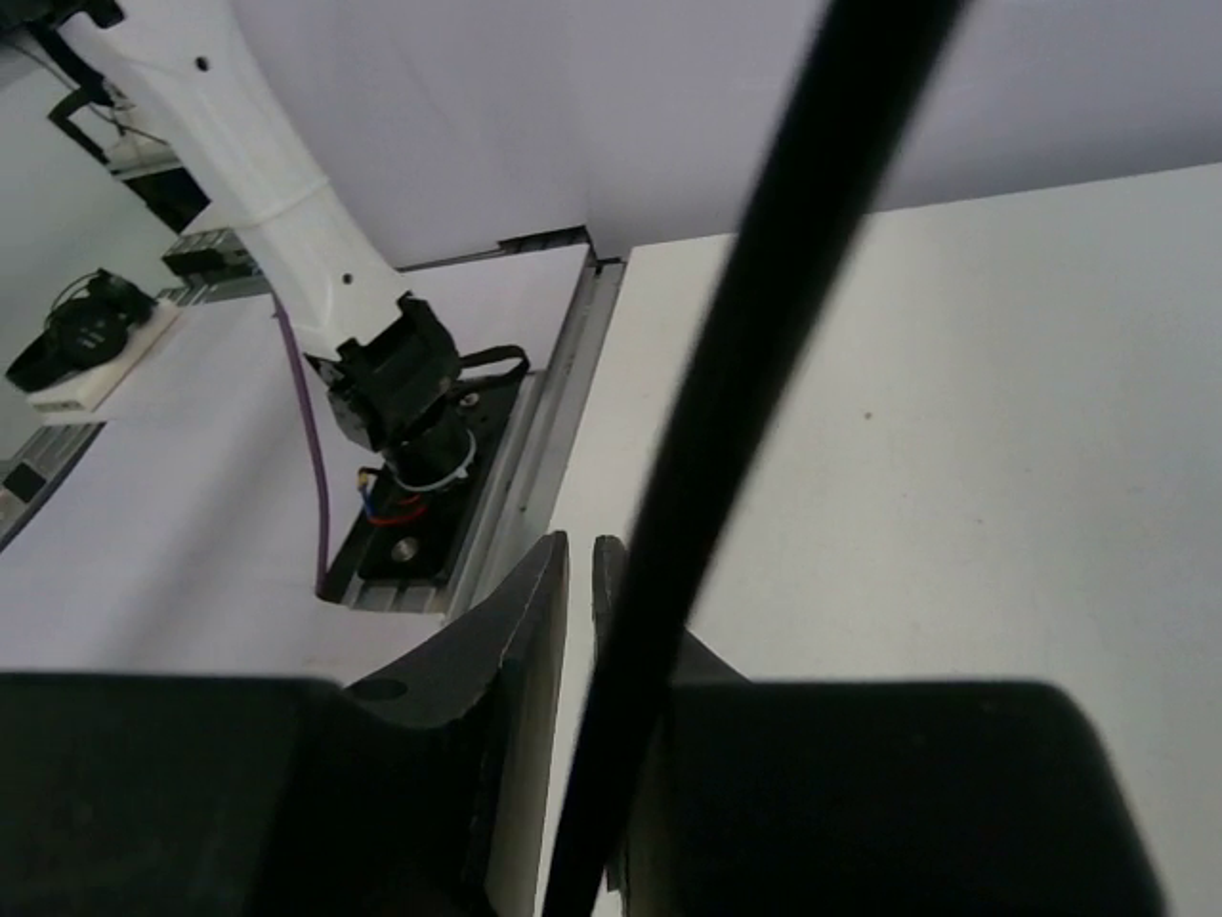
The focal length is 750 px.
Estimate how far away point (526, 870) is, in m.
0.084
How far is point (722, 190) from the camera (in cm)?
69.6
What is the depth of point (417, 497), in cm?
54.6
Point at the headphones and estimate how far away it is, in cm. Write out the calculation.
Position in the image: (100, 306)
Endpoints: (35, 390), (125, 281)
Size in the image = √((125 - 35)² + (390 - 281)²) = 141 px
Actual size ≈ 15.2 cm
Distance = focal length × actual size / size in the image = 750 × 15.2 / 141 = 80.9 cm
